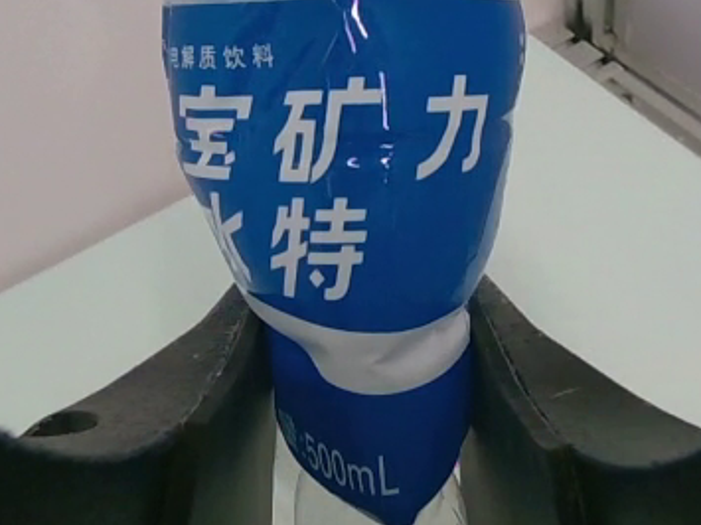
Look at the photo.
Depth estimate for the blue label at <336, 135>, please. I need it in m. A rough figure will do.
I'd estimate 0.09 m.
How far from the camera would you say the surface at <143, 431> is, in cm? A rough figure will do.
About 8 cm.
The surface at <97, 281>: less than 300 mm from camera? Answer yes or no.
No
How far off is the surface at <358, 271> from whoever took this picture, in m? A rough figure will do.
The surface at <358, 271> sits about 0.10 m away.
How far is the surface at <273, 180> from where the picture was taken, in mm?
Looks like 99 mm.
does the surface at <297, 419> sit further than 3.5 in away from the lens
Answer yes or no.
Yes
